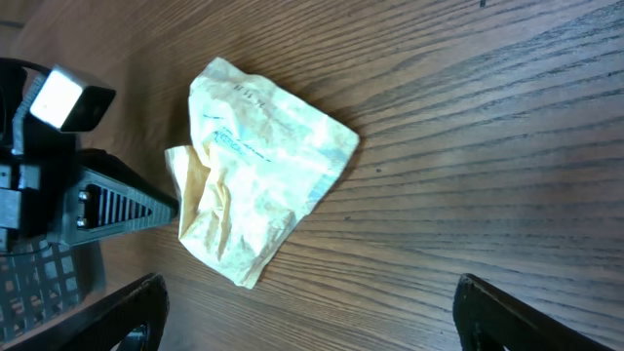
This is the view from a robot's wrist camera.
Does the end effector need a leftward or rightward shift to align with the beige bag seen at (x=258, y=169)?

Left

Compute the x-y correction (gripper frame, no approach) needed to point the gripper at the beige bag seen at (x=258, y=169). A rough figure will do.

Left by 0.04 metres, then down by 0.02 metres

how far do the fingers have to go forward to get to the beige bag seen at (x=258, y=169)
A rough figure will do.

0.14 metres

